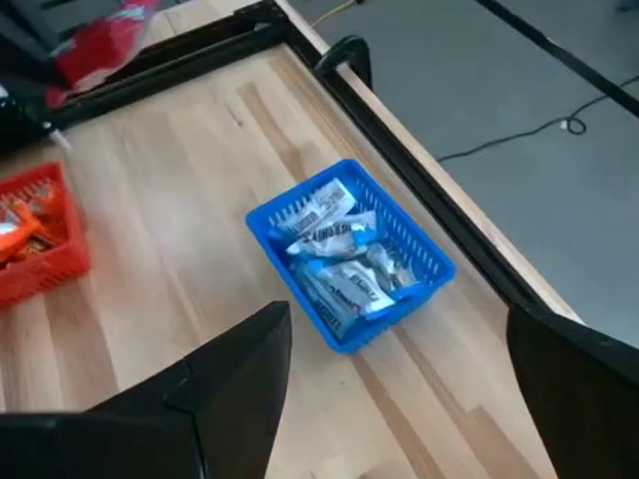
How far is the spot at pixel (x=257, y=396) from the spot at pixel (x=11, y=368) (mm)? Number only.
430
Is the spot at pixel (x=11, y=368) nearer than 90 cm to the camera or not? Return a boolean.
true
